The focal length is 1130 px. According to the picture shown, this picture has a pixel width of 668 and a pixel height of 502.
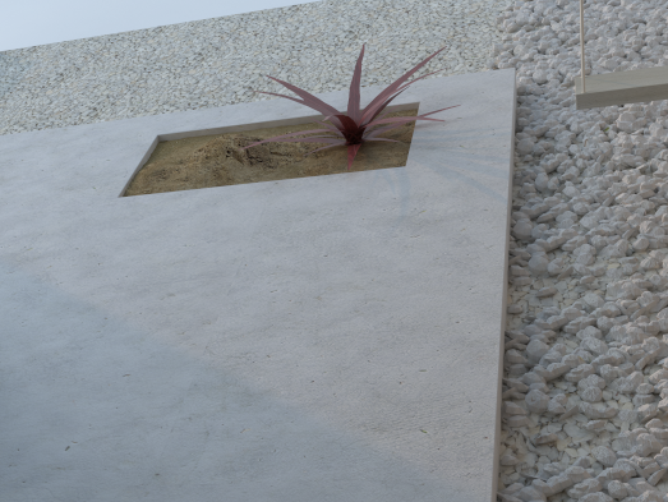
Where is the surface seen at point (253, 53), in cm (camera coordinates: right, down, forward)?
(-39, -92, 556)

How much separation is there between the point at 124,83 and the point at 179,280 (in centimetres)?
236

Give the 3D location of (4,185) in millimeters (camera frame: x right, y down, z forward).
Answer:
(-1264, -256, 4332)

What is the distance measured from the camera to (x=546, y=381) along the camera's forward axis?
9.28ft

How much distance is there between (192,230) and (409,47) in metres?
1.88

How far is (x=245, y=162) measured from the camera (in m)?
4.10

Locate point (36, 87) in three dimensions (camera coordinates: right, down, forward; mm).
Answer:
(-1491, -818, 5737)

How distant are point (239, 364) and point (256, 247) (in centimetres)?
66

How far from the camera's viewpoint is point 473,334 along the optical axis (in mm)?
2874

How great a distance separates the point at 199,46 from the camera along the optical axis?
5.81m

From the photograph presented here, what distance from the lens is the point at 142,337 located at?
313cm

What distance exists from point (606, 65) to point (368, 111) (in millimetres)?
1003

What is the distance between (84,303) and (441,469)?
1398mm

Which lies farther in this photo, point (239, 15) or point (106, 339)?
point (239, 15)

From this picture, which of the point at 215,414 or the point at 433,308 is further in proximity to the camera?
the point at 433,308

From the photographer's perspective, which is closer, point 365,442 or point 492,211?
point 365,442

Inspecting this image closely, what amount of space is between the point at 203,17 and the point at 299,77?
148 inches

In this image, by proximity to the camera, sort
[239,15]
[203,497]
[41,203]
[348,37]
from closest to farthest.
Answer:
[203,497] < [41,203] < [348,37] < [239,15]

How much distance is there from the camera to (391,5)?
579cm

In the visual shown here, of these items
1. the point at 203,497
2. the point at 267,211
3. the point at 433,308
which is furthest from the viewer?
the point at 267,211

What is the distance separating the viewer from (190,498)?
8.05ft

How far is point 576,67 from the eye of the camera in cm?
460

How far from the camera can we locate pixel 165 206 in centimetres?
389
